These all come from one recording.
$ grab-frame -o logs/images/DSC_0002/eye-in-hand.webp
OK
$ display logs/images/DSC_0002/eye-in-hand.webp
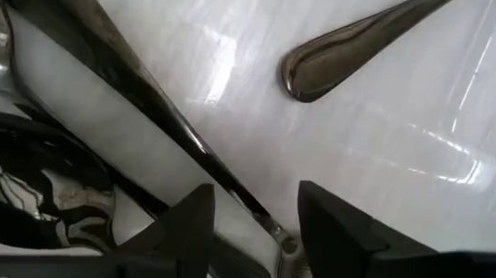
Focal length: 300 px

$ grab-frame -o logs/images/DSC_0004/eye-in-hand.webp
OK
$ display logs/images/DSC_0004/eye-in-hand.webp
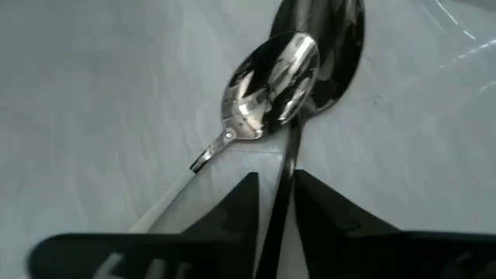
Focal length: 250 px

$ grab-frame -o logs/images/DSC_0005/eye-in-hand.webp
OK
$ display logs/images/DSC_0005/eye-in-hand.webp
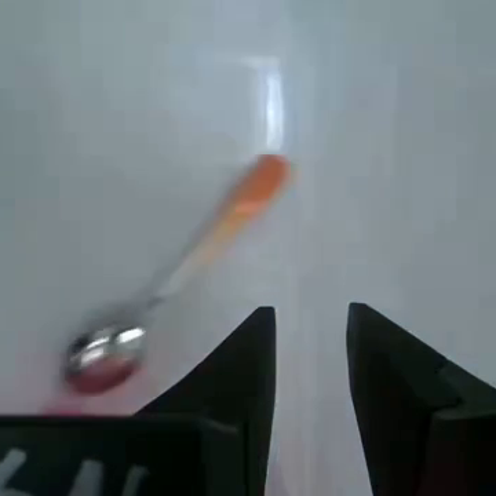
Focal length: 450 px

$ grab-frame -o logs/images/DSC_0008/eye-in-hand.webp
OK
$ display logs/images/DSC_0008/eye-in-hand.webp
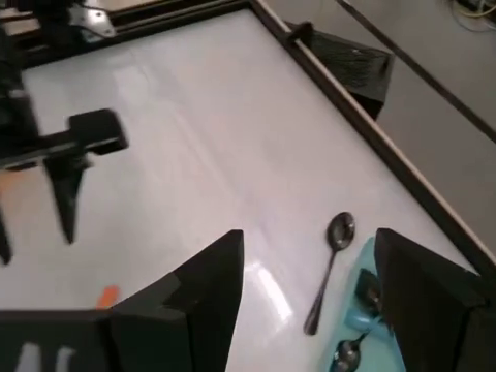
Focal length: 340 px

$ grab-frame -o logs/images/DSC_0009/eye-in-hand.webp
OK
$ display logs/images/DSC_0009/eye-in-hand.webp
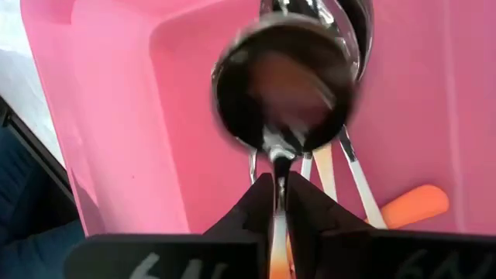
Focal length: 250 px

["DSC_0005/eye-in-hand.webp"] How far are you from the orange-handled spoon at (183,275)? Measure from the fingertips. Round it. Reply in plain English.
The straight-line distance between the gripper tips and the orange-handled spoon at (183,275) is 0.14 m.
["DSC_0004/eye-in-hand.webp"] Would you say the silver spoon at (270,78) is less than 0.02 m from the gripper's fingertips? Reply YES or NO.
NO
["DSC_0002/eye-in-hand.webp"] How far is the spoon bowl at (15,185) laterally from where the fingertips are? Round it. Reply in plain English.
Seen from the wrist camera, the spoon bowl at (15,185) is offset from the fingertips by 0.06 m left.
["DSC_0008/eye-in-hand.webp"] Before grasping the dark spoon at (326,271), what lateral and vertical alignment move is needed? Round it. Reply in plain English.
The planar move that aligns the end effector with the dark spoon at (326,271) is 0.06 m right and 0.21 m down.
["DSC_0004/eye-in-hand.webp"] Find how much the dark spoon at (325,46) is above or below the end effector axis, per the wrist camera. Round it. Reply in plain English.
The vertical component of the dark spoon at (325,46)'s offset from the gripper axis, in the wrist image, is 0.06 m up.
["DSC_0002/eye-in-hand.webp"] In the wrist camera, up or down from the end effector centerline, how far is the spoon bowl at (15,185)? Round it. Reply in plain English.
Seen from the wrist camera, the spoon bowl at (15,185) sits off the gripper axis vertically, at 0.02 m up.
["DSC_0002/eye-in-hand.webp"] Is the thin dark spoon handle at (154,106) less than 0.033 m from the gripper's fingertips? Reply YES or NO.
NO
